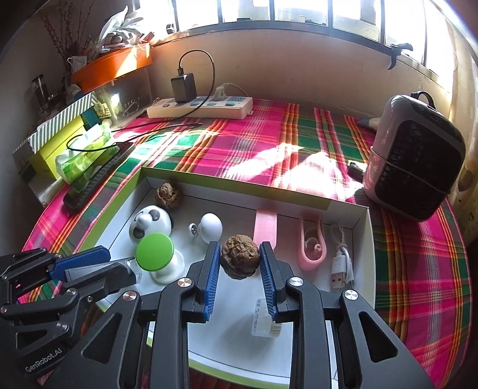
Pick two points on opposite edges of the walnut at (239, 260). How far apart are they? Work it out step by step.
Physical span ≈ 2.9 cm
Edges: (238, 279), (242, 234)
Span in the image = √((242 - 238)² + (279 - 234)²) = 45 px
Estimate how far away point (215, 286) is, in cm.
9.2
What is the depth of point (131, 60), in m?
0.323
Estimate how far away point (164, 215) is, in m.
0.164
